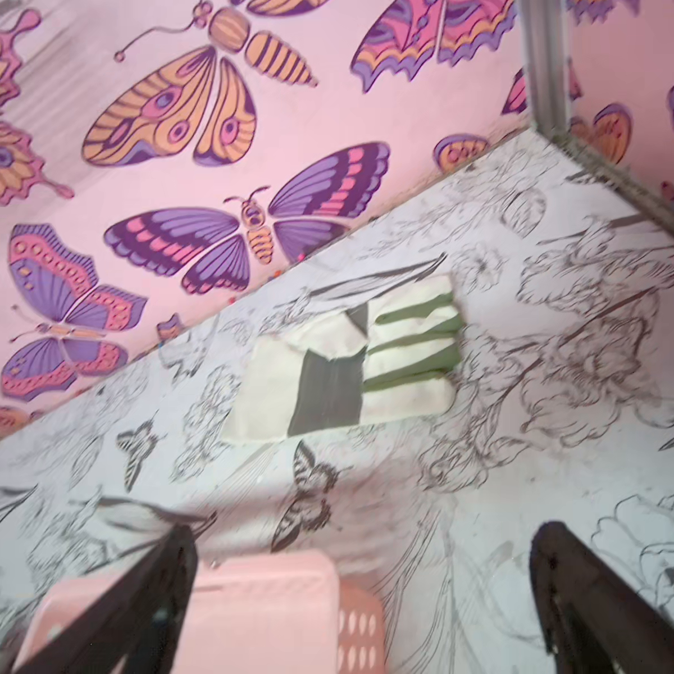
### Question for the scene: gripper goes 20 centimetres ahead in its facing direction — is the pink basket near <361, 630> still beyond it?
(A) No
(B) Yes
A

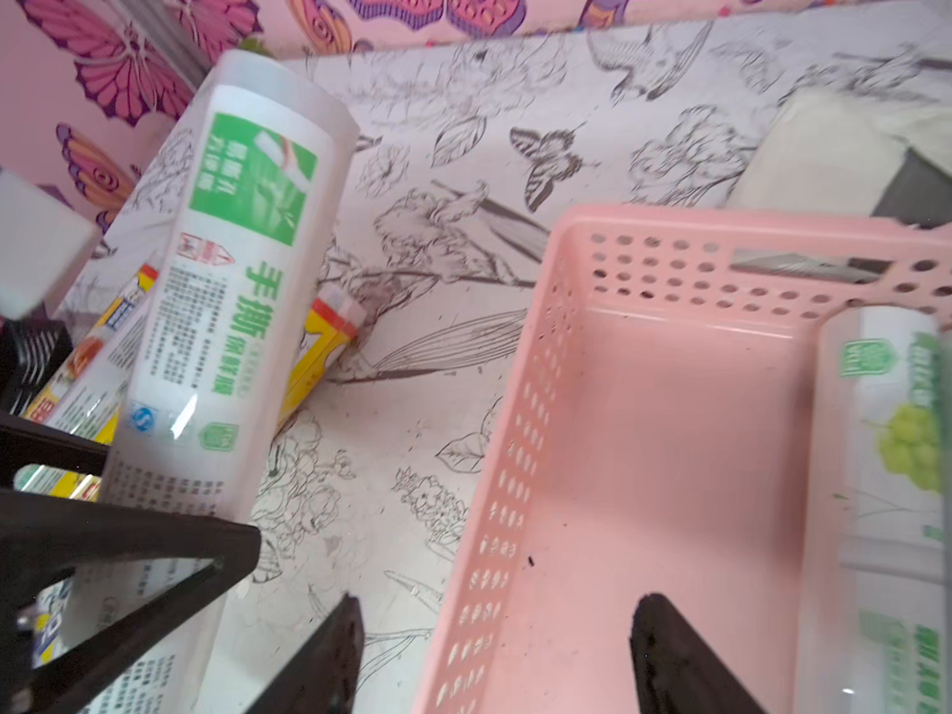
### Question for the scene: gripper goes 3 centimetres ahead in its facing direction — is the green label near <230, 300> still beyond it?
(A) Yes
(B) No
A

